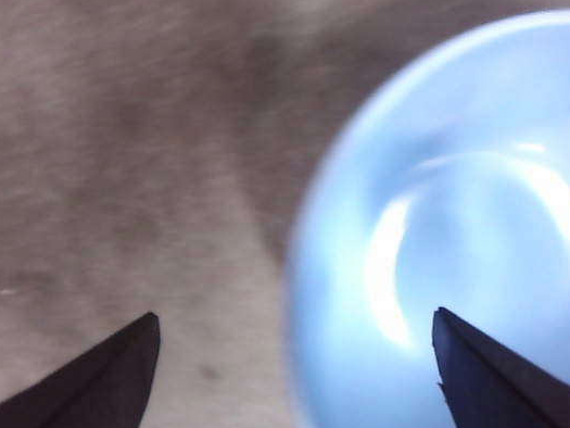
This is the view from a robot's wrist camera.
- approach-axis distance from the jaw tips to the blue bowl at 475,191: 3.9 cm
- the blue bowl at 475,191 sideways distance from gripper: 5.3 cm to the right
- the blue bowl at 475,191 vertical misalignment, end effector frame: 2.2 cm up
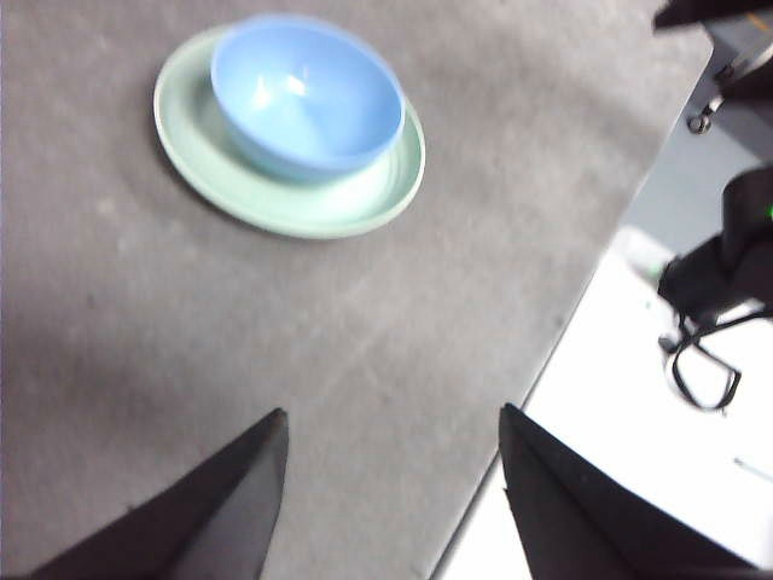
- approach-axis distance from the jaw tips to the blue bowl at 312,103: 36.5 cm
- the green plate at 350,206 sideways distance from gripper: 3.5 cm to the left
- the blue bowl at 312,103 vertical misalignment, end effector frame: 5.7 cm up
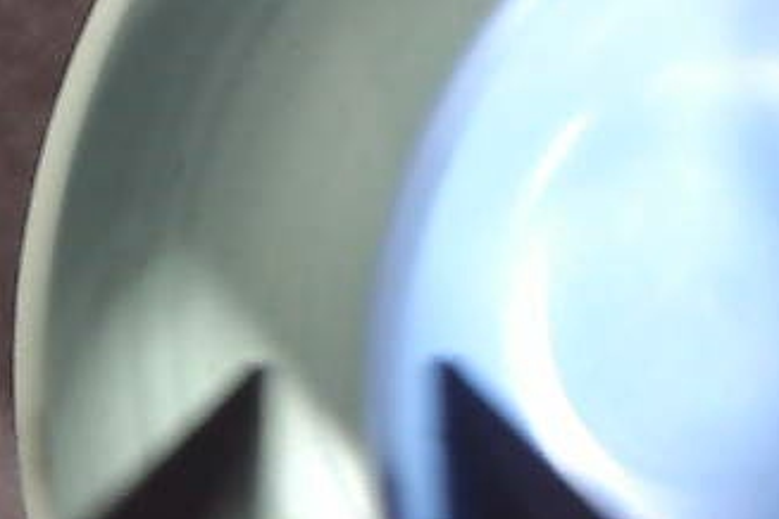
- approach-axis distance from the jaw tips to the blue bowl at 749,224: 4.1 cm
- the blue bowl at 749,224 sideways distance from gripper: 5.7 cm to the right
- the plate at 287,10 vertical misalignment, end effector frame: 3.2 cm up
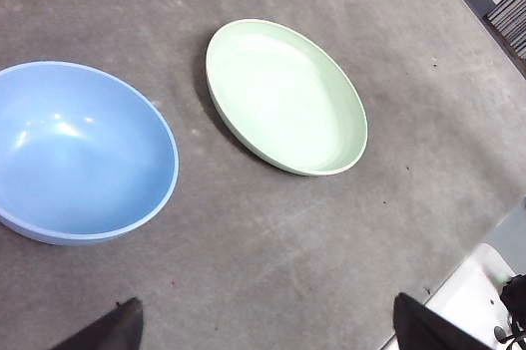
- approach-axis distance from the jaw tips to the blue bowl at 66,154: 22.5 cm
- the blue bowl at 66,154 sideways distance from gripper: 15.3 cm to the left
